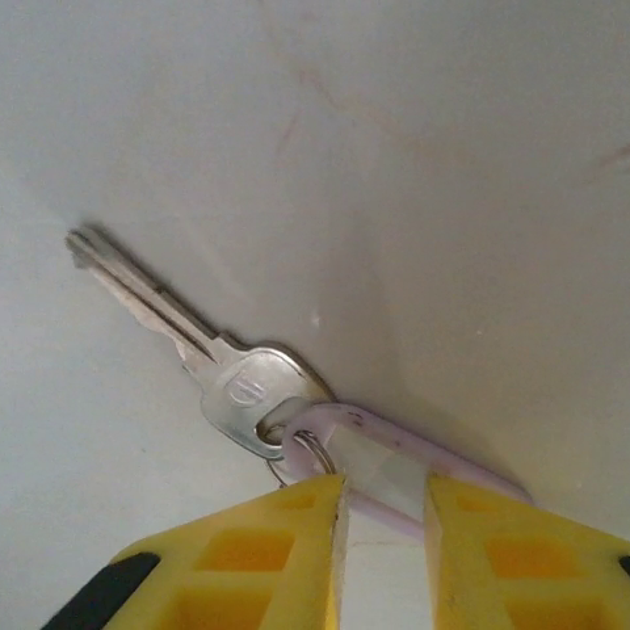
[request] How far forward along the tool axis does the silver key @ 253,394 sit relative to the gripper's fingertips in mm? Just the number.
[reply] 7
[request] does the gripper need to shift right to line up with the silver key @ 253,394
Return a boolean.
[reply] False
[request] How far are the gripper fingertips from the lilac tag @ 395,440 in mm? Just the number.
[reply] 14
